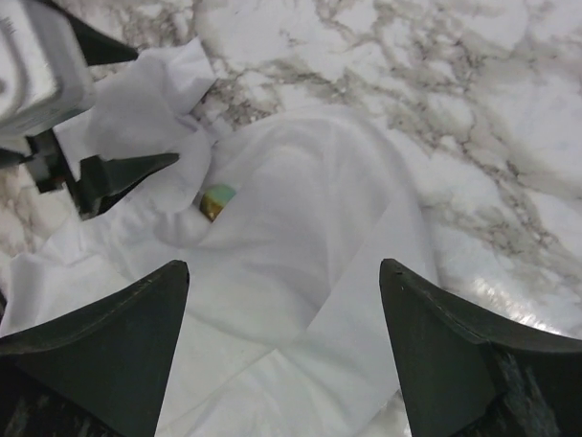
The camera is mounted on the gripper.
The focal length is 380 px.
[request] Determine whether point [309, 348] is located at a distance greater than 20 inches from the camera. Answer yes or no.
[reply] no
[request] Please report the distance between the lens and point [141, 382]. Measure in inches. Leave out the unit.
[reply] 4.1
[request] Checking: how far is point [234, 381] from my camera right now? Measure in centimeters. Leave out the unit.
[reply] 35.4
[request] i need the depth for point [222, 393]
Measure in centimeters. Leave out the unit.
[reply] 35.7
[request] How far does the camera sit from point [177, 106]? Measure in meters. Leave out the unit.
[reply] 0.403
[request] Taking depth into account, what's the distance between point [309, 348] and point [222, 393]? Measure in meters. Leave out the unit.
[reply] 0.113
